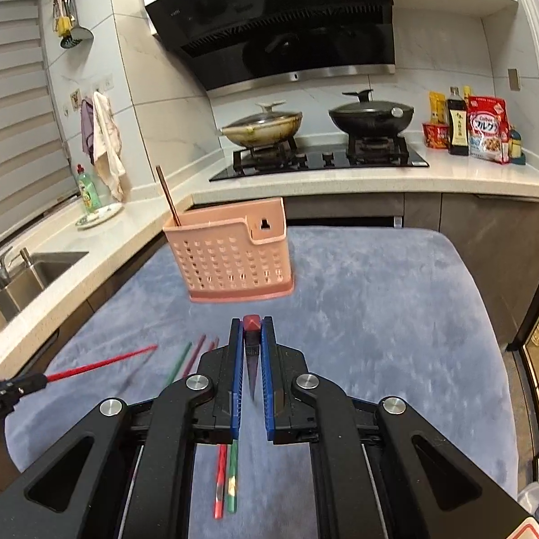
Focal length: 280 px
Input: If the image centre were the origin and the x-axis pointed left, would the blue-grey cloth at pixel (385, 313)'s x value be negative or positive?
Output: Negative.
Input: To group a napkin with the blue-grey cloth at pixel (385, 313), which side of the photo, right or left, should it be placed on?
Output: Right.
